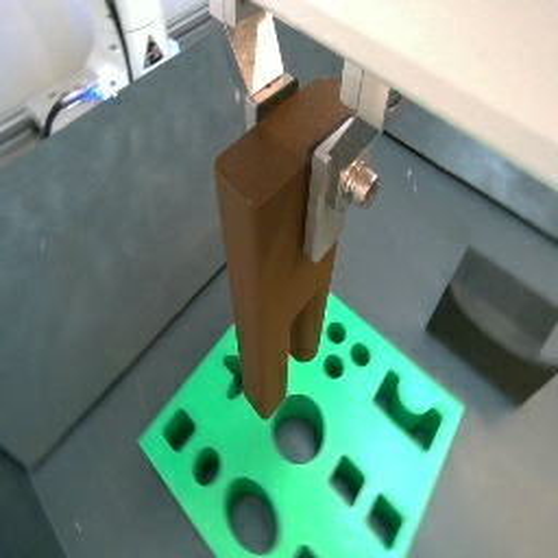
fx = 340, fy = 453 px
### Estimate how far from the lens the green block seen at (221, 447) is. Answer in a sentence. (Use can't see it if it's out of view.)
From the look of it, the green block seen at (221, 447) is 0.330 m from the camera.

